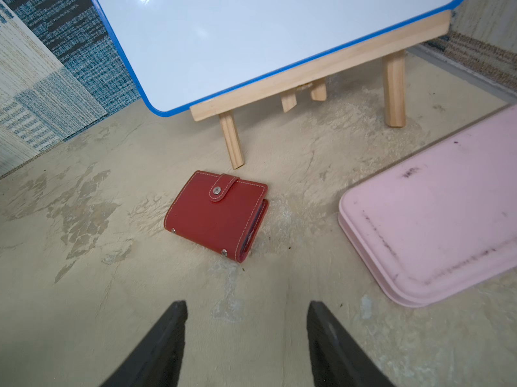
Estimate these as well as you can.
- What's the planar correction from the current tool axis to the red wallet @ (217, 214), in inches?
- 1.3 inches left, then 1.5 inches down
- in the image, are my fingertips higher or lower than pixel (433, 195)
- lower
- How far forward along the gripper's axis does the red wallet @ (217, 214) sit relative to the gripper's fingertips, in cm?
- 13.5 centimeters
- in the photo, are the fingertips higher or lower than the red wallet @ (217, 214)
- lower
